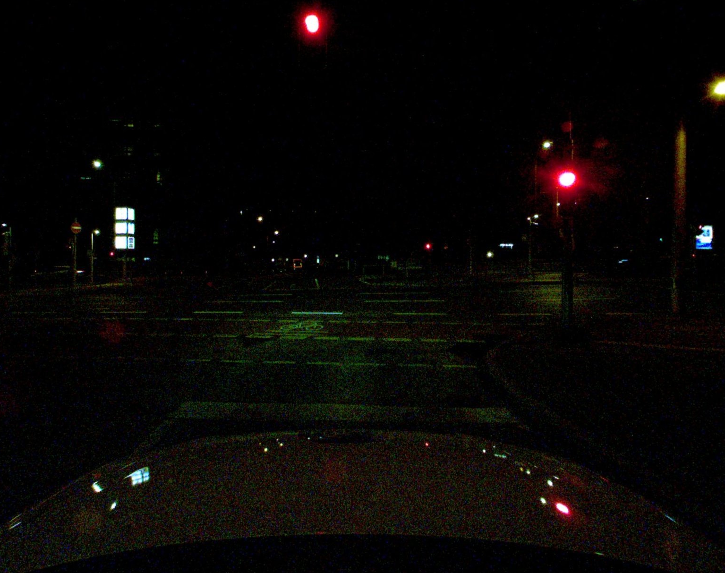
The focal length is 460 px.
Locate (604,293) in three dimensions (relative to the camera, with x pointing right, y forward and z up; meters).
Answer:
(9.35, 18.69, -0.24)

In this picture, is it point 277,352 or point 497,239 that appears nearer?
point 277,352

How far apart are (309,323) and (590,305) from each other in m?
9.46

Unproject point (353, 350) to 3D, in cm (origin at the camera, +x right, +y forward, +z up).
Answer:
(-18, 797, -107)

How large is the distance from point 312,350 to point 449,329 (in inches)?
148

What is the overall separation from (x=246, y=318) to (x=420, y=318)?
4.66 meters

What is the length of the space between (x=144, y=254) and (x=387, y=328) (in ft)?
184

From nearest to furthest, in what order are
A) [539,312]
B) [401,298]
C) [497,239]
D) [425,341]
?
[425,341], [539,312], [401,298], [497,239]

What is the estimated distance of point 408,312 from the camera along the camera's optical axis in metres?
13.7

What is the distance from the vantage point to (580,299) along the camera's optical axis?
17.1 metres

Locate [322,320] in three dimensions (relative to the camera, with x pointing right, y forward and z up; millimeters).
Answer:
(-1062, 11852, -851)

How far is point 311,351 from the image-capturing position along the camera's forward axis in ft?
25.6

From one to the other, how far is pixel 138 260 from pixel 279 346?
2036 inches

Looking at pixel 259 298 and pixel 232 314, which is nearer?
pixel 232 314

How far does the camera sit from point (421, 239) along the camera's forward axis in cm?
5174

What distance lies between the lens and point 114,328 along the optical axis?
1012cm

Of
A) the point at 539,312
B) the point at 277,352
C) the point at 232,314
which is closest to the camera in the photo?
the point at 277,352

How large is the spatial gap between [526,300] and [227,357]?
41.7ft

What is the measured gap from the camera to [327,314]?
43.1 feet

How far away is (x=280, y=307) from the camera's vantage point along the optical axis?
14.7 meters

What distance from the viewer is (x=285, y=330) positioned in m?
9.98

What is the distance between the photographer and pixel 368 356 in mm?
7488

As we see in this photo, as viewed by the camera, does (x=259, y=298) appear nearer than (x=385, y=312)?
No
